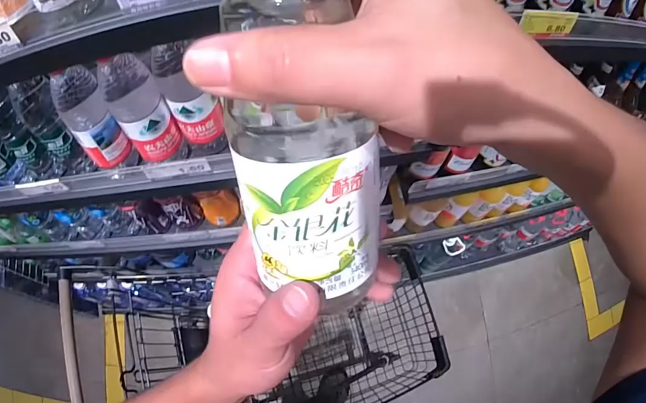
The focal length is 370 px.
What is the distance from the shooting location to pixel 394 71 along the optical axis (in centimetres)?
9.8

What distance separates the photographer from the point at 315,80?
9.8cm

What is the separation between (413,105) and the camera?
0.104 meters

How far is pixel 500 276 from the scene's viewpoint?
5.207 feet

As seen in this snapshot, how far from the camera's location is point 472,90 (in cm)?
10.0

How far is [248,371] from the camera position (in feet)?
0.596

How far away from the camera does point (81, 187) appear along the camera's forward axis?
0.471 m

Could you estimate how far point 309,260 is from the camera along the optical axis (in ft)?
0.497

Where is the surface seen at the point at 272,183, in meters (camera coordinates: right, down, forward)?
(-0.018, -0.006, 0.134)

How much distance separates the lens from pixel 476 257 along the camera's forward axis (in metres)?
1.402
